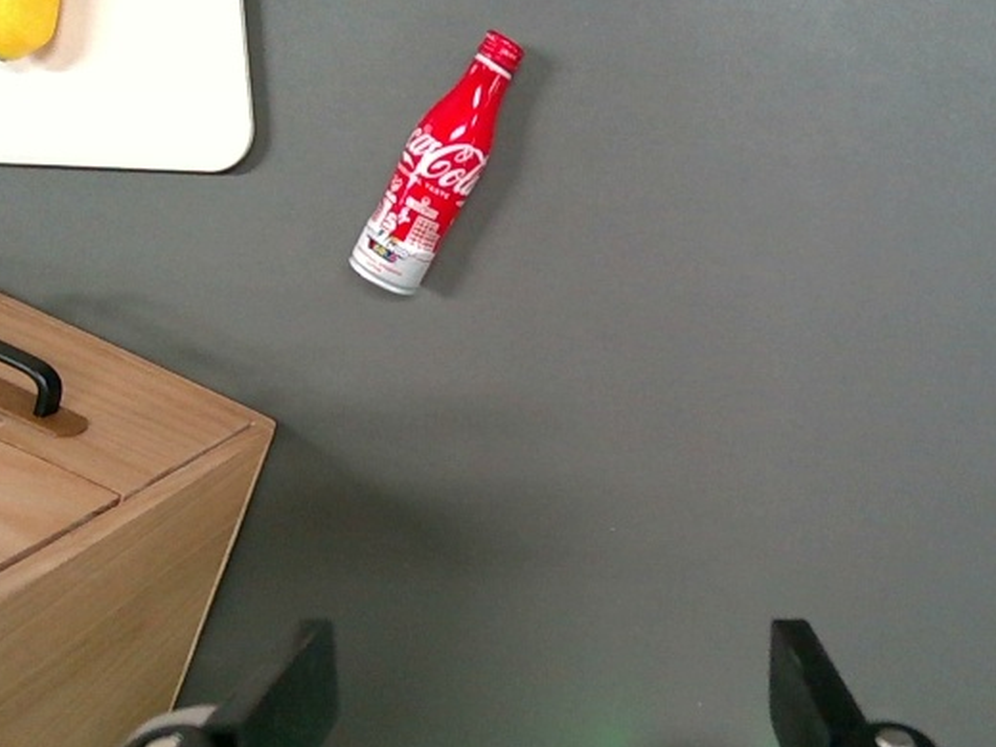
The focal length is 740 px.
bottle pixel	(433, 163)
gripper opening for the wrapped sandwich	Not in view
